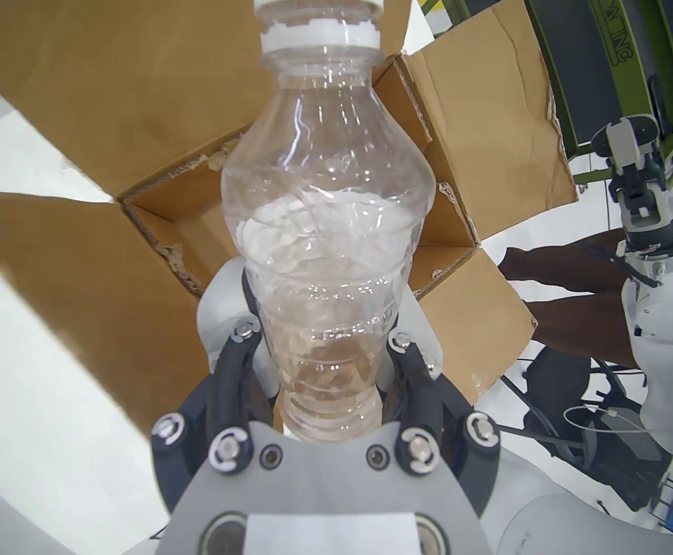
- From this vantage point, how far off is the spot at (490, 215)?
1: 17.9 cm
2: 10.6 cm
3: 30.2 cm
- 3: 30.2 cm
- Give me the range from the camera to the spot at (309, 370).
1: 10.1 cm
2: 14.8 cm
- 1: 10.1 cm
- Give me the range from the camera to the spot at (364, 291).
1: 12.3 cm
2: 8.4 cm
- 2: 8.4 cm
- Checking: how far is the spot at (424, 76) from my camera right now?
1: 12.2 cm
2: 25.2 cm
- 2: 25.2 cm
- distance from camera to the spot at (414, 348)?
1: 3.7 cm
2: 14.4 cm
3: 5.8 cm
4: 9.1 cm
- 4: 9.1 cm
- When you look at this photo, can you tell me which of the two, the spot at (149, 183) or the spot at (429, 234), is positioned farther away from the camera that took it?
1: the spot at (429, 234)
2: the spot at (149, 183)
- 1: the spot at (429, 234)
